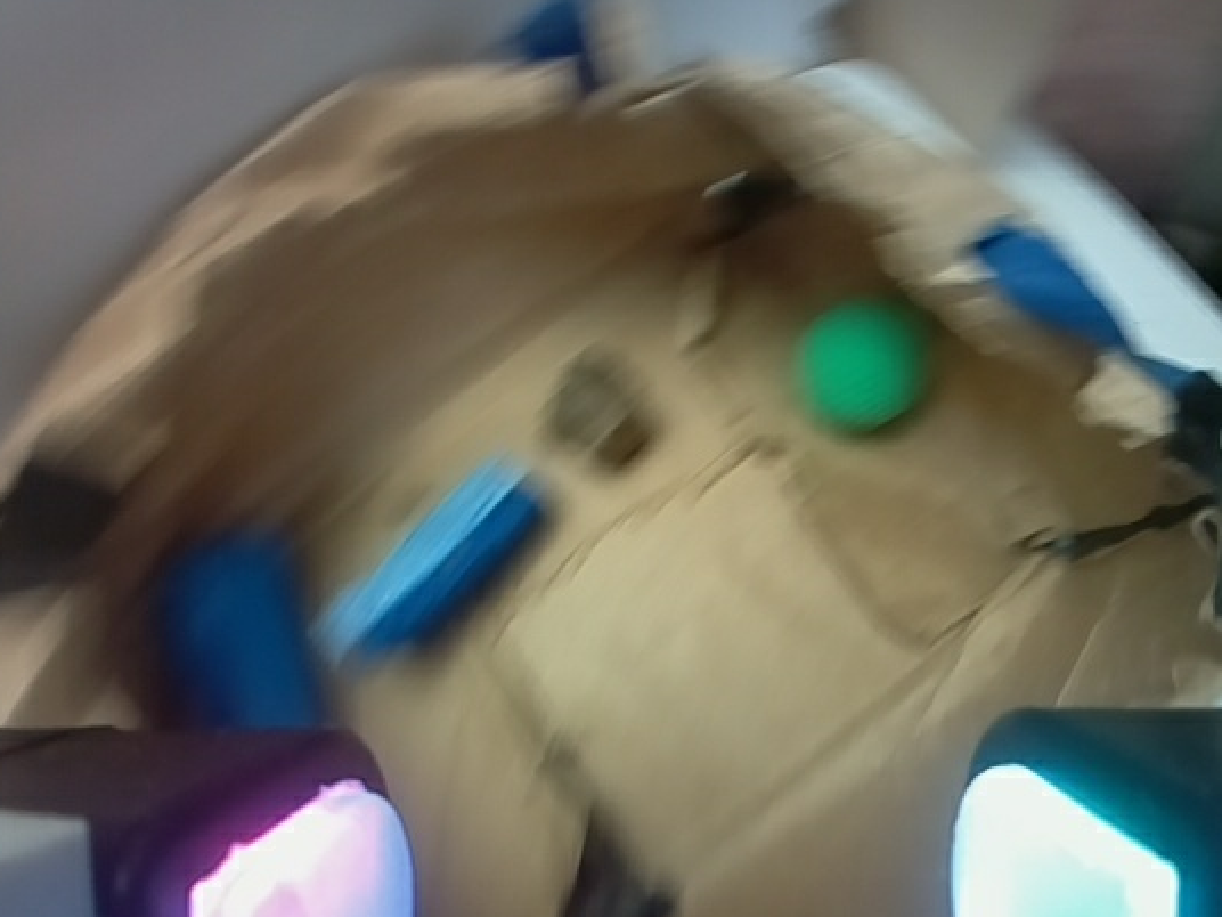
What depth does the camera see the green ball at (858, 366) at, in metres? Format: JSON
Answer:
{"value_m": 0.225}
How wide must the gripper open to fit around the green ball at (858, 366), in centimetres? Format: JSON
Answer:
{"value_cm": 4.1}
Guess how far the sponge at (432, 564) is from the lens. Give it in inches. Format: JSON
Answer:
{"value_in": 8.3}
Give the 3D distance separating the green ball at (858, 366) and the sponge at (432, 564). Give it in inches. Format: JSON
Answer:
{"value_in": 5.4}
